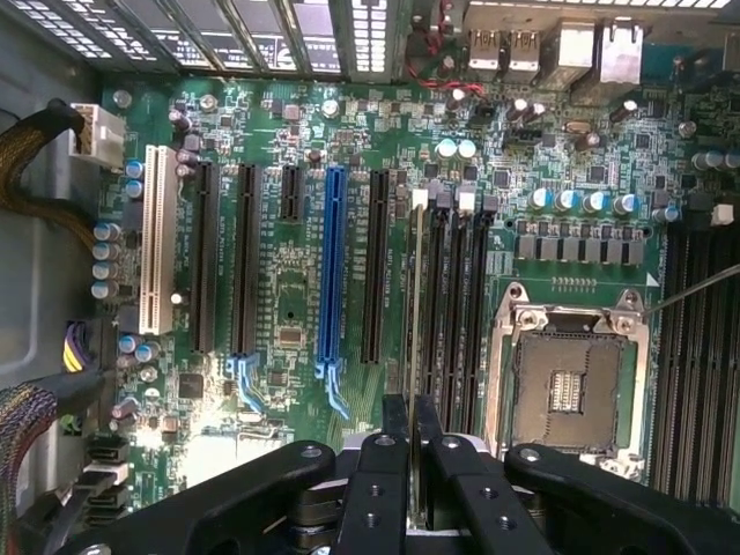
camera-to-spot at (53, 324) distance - 19.9 cm.
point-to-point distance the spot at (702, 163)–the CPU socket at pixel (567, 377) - 11.7 cm.
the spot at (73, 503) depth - 19.7 cm.
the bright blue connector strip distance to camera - 20.9 cm.
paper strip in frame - No.
